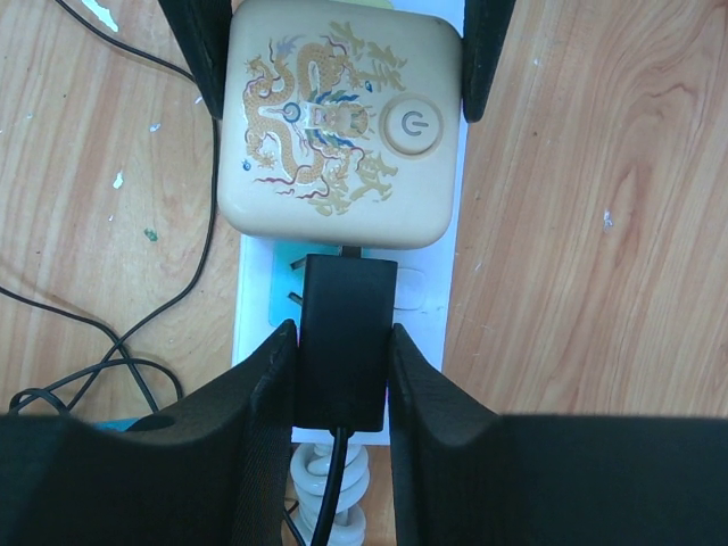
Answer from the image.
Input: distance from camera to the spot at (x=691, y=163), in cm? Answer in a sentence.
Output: The spot at (x=691, y=163) has a depth from the camera of 23.4 centimeters.
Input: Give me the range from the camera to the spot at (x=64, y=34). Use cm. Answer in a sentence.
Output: In this image, the depth of the spot at (x=64, y=34) is roughly 18.8 centimeters.
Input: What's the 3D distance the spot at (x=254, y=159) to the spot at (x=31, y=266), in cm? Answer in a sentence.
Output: The spot at (x=31, y=266) lies at a distance from the spot at (x=254, y=159) of about 14.5 centimeters.
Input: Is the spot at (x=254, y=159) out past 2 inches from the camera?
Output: Yes
